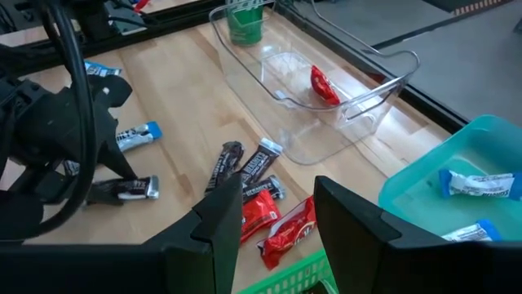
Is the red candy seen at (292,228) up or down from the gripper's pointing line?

down

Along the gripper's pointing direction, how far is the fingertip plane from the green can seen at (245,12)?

around 406 millimeters

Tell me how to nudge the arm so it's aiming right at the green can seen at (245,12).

left 36 millimeters, then up 108 millimeters

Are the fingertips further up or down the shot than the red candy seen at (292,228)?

up

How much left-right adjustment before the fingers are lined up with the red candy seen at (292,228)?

right 21 millimeters

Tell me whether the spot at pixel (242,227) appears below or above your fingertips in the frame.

below

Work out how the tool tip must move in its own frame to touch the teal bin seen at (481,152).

right 259 millimeters, then down 65 millimeters, then forward 203 millimeters

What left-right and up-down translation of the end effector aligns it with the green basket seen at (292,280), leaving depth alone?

right 15 millimeters, then down 120 millimeters

